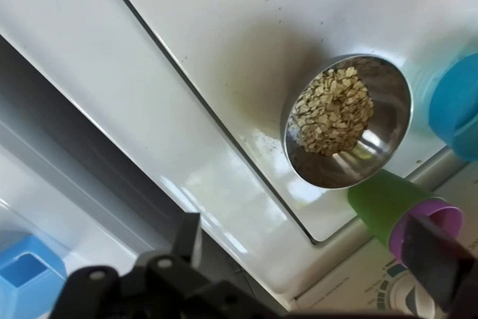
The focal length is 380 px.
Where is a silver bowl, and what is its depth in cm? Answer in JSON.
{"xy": [337, 171], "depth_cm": 36.5}
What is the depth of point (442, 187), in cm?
46.9
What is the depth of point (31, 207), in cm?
34.3
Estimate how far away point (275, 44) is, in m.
0.335
